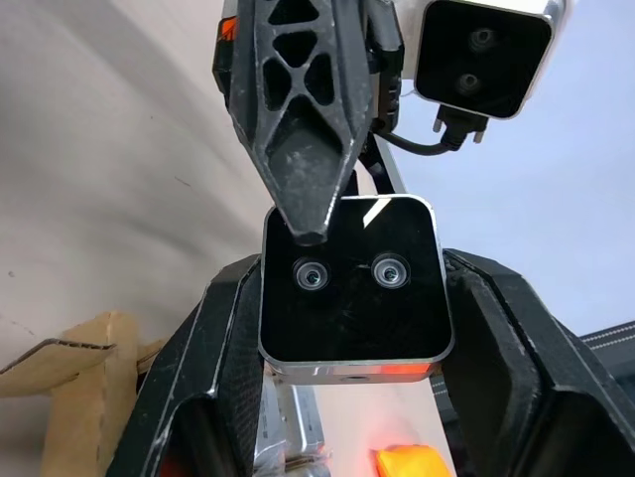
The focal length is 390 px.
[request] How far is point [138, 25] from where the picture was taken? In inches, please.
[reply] 11.8 inches
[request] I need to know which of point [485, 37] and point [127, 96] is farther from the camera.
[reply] point [127, 96]
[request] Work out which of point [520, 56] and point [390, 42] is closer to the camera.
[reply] point [390, 42]
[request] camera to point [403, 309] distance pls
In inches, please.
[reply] 3.3 inches
